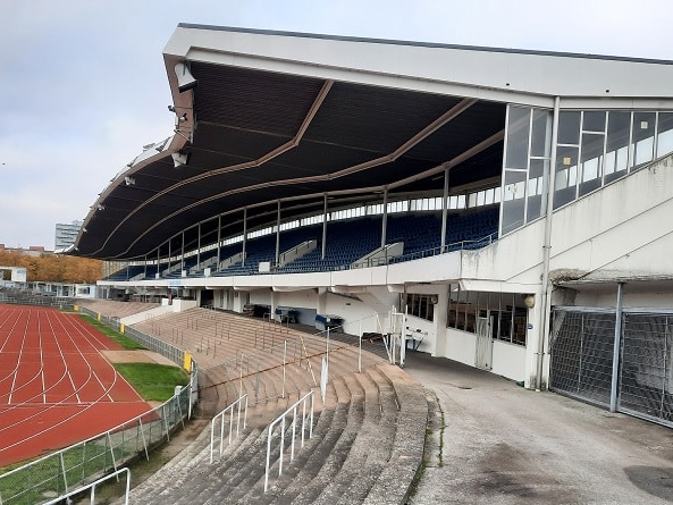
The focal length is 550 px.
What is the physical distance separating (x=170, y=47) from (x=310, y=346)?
13.0 metres

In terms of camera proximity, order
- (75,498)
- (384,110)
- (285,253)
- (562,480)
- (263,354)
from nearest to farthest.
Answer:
(562,480), (75,498), (384,110), (263,354), (285,253)

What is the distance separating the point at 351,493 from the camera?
6382 mm

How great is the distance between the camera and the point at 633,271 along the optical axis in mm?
15349

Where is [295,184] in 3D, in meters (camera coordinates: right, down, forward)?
(-2.39, -3.93, 31.47)

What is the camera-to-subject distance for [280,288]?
33.0m

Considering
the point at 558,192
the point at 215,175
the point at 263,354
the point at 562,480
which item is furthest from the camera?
the point at 215,175

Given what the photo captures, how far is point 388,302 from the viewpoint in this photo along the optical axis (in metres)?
23.2

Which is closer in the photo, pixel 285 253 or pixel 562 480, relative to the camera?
pixel 562 480

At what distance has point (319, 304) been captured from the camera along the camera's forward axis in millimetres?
32123

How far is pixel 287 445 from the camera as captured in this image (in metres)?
9.66

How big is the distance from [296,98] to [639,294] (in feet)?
35.8

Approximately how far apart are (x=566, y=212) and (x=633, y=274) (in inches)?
105

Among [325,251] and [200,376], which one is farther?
[325,251]

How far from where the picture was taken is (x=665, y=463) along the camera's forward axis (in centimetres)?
797

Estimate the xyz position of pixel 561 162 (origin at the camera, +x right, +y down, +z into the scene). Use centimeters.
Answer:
(587, -236, 1475)

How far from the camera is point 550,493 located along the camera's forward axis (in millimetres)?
6511

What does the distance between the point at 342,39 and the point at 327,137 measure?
6.89 m

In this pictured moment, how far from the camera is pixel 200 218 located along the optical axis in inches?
1988

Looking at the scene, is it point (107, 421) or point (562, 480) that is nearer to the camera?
point (562, 480)

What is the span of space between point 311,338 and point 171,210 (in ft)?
85.4

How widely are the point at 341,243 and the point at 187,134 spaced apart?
15.8 metres

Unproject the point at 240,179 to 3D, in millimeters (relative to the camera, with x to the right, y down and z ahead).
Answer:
(-5698, -4278, 31894)
